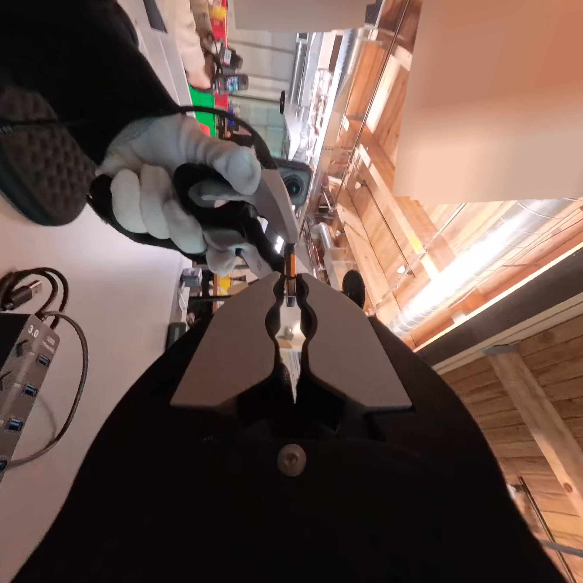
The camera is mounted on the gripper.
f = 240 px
From the loose plug at [28, 290], how far is the spot at [362, 54]? Reply in plain English.
Answer:
Roughly 5812 mm.
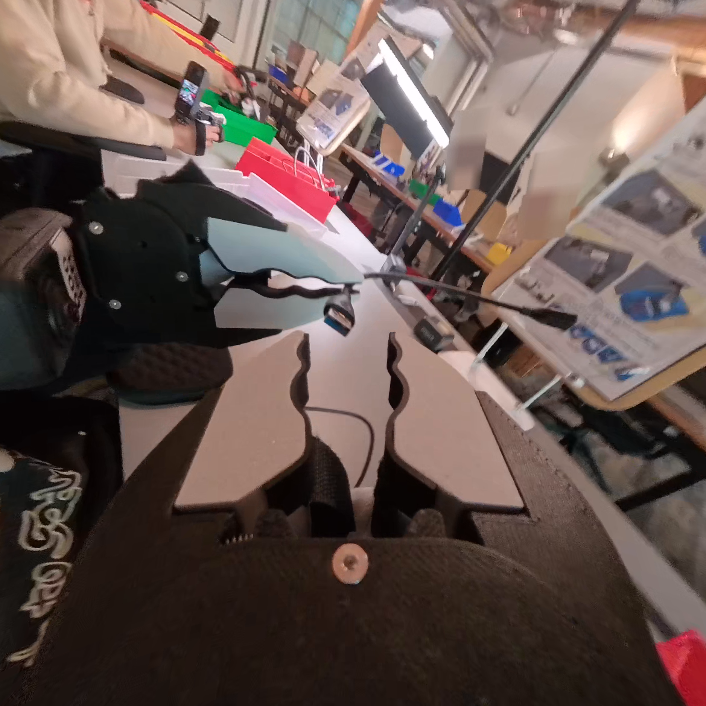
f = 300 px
From the white table at [340, 384], how far is the red bin at [289, 177]? Reply in plain English.
Answer:
Roughly 687 mm.
